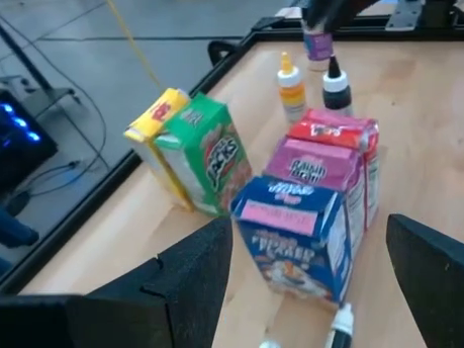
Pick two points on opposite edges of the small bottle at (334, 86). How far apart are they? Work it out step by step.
Actual span ≈ 2.9 cm
Opposite edges: (324, 87), (349, 85)
Span in pixels = sqrt((349 - 324)^2 + (87 - 85)^2) = 25 px
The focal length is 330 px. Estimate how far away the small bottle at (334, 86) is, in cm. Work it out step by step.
Distance from the camera = focal length * actual span / span in pixels = 330 * 2.9 / 25 = 38.3 cm
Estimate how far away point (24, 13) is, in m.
4.86
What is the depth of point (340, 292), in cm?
26.4
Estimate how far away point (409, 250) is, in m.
0.09
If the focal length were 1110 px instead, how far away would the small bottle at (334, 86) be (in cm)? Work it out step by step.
Distance from the camera = focal length * actual span / span in pixels = 1110 * 2.9 / 25 = 128.8 cm
